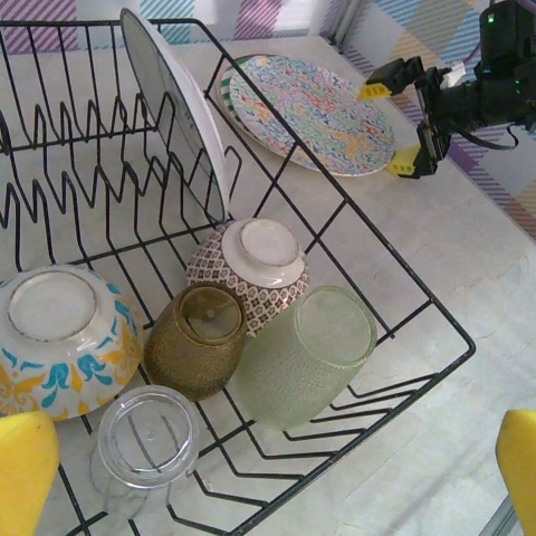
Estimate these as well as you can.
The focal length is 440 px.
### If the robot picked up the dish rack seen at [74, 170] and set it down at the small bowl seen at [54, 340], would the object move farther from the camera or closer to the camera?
closer

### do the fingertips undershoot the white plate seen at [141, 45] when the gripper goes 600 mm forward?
nope

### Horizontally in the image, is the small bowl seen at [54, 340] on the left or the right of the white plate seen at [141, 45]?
left

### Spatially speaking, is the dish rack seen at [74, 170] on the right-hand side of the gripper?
nope

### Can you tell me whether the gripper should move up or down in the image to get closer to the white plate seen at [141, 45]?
up

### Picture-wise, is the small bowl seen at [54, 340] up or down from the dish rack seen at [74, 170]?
down

